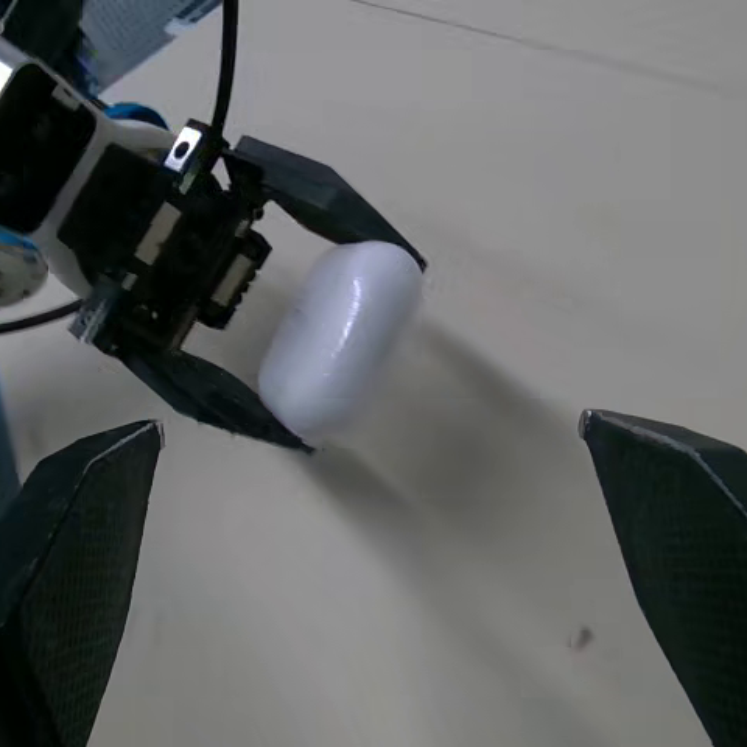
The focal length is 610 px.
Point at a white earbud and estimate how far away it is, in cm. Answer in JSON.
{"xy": [347, 318], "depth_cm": 14.7}
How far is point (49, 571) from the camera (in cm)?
6.2
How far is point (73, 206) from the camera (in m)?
0.183
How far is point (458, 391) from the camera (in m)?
0.243
